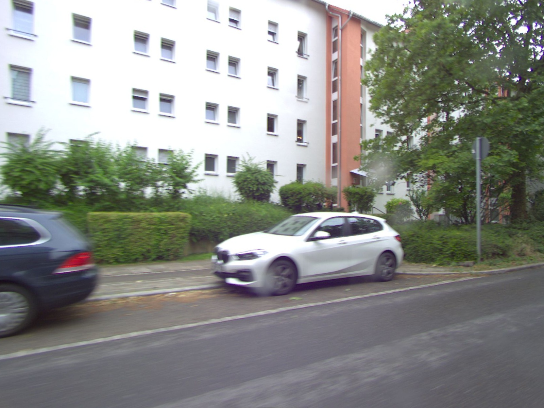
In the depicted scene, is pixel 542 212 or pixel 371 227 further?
pixel 542 212

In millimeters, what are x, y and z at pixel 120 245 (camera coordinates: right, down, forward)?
(-4704, 1230, 10312)

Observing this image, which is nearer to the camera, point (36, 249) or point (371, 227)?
point (36, 249)

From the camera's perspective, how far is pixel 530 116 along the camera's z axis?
9217 mm

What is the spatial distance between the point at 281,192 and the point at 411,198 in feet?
29.8

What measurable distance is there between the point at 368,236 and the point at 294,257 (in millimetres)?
1919

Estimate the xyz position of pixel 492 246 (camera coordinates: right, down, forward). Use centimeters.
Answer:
(588, 108, 897)

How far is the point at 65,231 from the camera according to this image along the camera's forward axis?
434cm

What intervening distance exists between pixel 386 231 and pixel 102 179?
860 centimetres

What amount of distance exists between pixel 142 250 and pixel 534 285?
10.2 meters

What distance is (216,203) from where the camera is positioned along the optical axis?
1371cm

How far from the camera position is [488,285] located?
6571 mm

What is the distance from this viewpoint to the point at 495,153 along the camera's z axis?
11.1m

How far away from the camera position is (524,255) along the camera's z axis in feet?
31.4

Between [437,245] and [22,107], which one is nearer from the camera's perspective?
[437,245]

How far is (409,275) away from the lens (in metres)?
7.50

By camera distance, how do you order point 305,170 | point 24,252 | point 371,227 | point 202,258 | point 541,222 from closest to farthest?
point 24,252 < point 371,227 < point 202,258 < point 541,222 < point 305,170

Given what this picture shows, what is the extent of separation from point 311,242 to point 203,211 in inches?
294

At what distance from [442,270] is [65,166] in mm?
11583

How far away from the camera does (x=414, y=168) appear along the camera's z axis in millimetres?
11460

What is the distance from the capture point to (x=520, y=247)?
9.91 metres

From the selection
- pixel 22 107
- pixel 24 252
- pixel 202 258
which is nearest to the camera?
pixel 24 252

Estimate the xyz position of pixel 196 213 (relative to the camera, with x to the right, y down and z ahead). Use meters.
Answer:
(-2.87, 0.33, 12.68)
